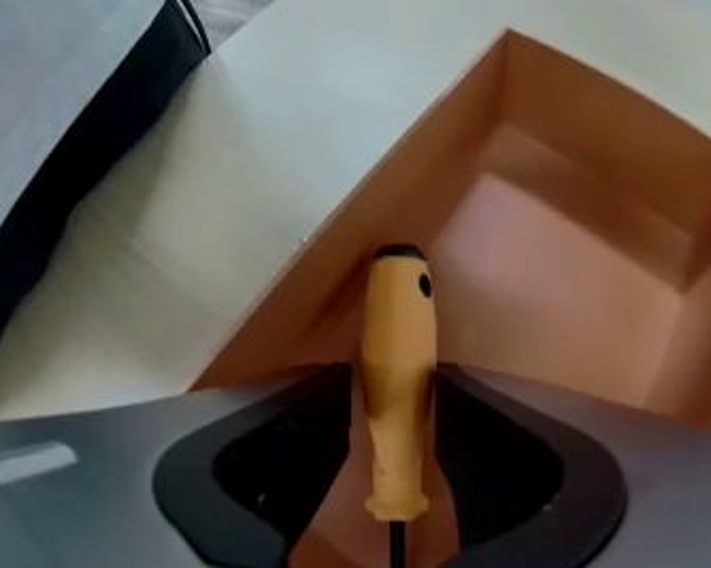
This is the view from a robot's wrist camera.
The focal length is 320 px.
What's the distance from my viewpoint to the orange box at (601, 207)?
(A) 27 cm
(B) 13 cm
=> B
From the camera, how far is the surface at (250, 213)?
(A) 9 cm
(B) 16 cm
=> B
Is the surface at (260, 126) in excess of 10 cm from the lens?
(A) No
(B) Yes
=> B
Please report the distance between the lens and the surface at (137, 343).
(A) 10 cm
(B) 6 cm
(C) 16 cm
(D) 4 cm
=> C
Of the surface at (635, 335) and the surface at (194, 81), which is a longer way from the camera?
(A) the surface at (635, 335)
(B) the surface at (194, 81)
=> B
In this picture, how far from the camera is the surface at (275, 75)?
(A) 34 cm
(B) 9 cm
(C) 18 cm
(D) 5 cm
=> C
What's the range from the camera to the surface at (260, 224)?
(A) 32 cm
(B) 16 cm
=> B
